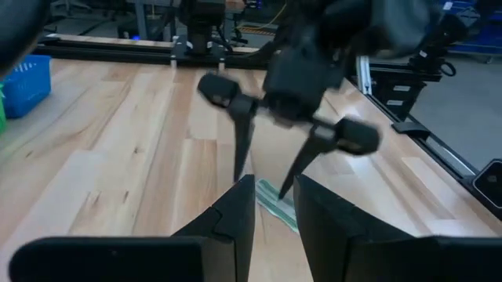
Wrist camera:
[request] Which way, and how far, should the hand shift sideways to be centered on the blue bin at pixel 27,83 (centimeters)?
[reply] left: 32cm
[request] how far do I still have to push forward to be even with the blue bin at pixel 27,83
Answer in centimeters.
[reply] ~26cm
